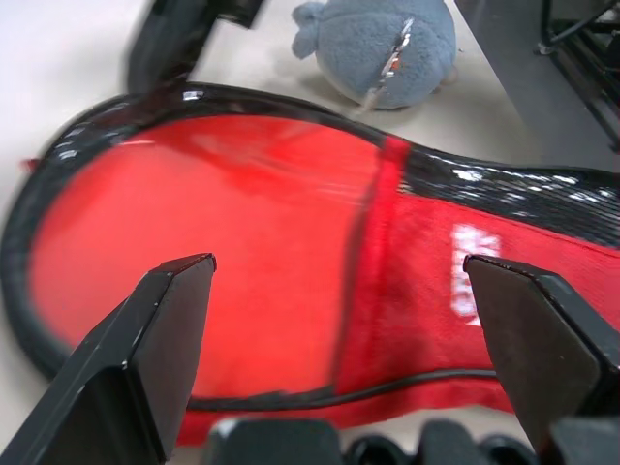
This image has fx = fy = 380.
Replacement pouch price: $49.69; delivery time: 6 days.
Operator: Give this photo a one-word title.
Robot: Reaching
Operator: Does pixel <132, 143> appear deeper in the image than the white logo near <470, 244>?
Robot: Yes
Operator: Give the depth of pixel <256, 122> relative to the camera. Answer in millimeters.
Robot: Measured from the camera, pixel <256, 122> is 209 millimeters away.
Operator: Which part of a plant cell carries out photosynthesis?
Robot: The chloroplast
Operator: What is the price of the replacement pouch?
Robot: The replacement pouch costs $49.69.
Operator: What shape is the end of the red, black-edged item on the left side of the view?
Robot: It is rounded, like a wide curve.
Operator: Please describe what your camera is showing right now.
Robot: A red item with a shiny black border lies on a pale surface, with a white marking on its right part. A small plush toy with a metallic chain sits behind it. My two dark gripper fingers reach in from the lower corners, and part of the image is blurry.
